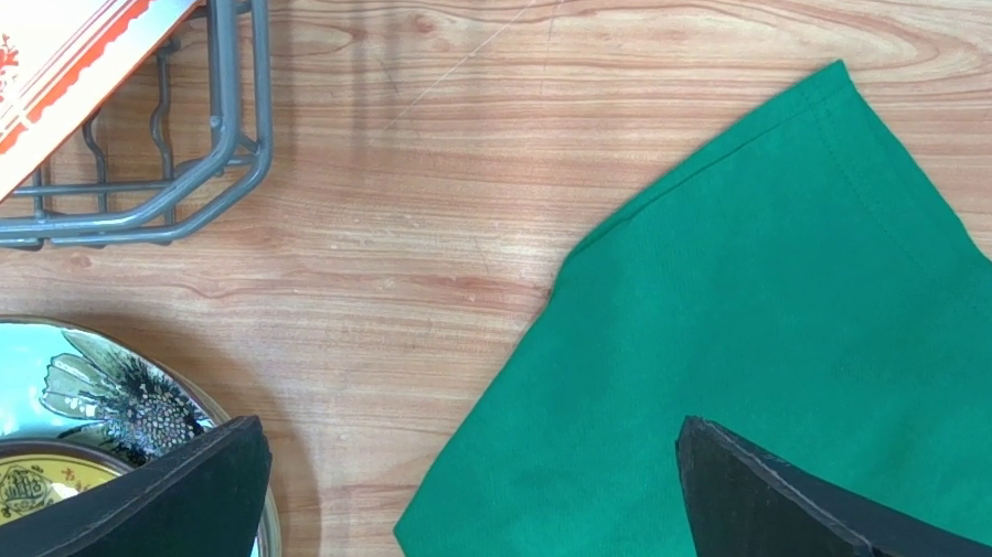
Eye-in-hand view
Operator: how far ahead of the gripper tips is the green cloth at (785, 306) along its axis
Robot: roughly 4.5in
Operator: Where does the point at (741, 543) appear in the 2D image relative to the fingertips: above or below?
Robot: below
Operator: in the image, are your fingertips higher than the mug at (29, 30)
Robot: no
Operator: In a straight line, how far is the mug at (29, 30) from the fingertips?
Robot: roughly 6.9in
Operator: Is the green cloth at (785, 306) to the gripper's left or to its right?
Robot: right
